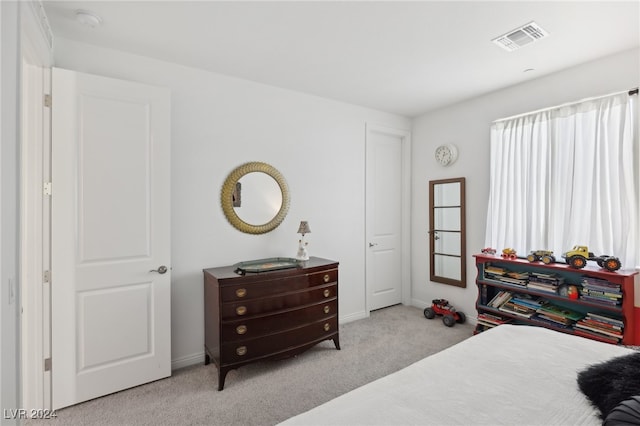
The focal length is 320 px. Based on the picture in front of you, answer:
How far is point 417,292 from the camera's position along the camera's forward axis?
450 centimetres

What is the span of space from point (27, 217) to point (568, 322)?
4243mm

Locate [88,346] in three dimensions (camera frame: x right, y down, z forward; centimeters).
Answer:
(-166, 96, 231)

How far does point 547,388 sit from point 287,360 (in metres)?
2.17

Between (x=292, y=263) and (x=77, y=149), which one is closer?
(x=77, y=149)

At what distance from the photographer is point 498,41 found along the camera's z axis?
2.46 meters

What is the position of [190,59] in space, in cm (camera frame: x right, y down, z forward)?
(-110, -131, 274)

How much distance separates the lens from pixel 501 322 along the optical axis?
3246 mm

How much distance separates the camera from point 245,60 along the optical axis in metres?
2.77

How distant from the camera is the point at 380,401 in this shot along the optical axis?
115 centimetres

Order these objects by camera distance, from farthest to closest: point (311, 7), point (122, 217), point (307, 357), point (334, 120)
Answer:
1. point (334, 120)
2. point (307, 357)
3. point (122, 217)
4. point (311, 7)

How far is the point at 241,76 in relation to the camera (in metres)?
3.10

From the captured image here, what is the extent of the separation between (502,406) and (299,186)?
8.99 feet

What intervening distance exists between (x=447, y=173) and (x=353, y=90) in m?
1.61

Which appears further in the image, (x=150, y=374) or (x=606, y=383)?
(x=150, y=374)

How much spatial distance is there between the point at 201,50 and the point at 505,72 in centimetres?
274

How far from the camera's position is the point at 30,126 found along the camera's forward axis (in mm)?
2145

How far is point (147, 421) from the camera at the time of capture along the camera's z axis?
209cm

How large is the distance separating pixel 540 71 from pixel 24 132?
165 inches

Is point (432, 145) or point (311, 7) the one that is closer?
point (311, 7)

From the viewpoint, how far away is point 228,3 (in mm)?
2016

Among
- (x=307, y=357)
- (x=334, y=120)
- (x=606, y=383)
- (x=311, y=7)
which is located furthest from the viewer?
(x=334, y=120)

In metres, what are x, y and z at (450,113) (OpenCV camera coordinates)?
(1.64, -1.25, 4.04)
